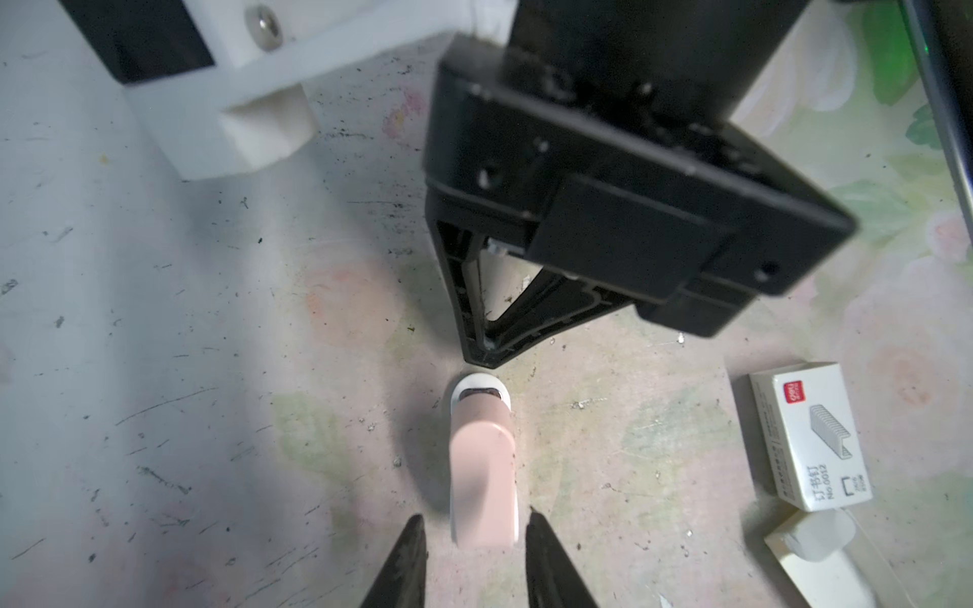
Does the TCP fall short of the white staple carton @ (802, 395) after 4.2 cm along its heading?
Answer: yes
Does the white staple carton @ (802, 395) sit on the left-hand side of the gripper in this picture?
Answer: no
